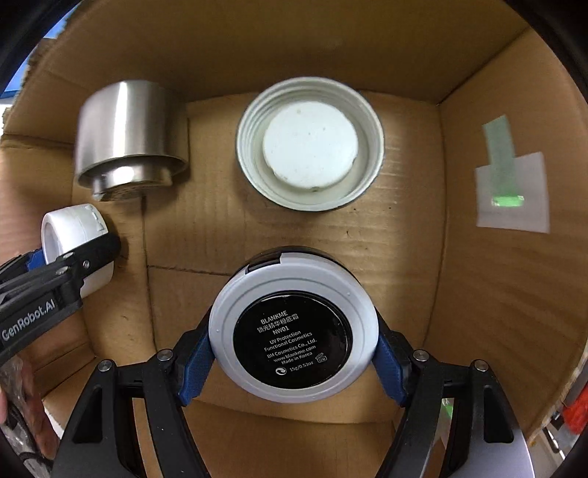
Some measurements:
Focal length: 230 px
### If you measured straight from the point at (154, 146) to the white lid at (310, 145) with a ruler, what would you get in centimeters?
7.0

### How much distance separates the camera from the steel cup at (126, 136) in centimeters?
7.0

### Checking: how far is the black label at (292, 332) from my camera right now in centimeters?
8.8

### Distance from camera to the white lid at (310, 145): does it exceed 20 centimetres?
no

